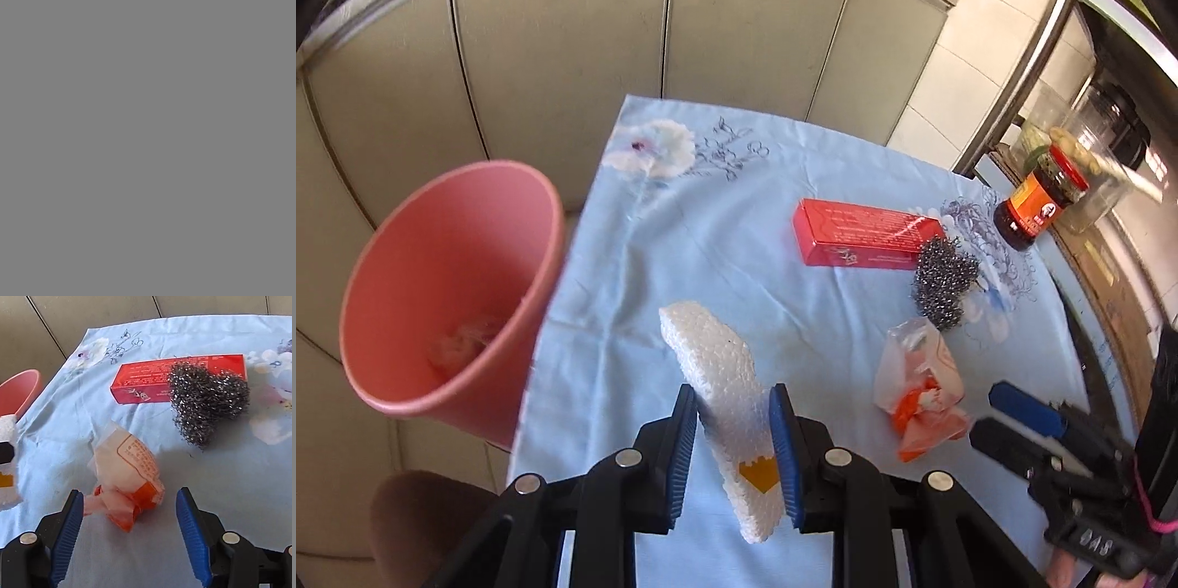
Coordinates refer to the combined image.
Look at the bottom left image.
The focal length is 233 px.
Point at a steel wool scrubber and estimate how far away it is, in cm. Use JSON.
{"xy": [208, 401], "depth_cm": 16.5}
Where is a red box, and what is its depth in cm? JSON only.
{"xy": [144, 377], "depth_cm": 22.8}
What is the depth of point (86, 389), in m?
0.303
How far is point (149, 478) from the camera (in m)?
0.147
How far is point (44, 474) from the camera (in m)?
0.231
